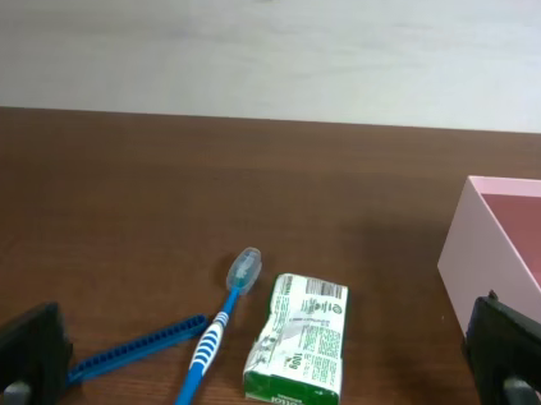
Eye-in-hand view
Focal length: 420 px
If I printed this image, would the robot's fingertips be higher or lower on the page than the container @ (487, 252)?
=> Lower
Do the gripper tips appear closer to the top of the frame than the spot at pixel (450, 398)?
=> Yes
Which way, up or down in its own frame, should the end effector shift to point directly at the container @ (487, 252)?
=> Down
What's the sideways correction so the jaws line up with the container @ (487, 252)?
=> Right: 14.3 centimeters
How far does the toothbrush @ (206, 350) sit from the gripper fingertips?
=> 19.3 centimeters
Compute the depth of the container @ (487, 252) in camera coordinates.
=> 27.0 centimeters
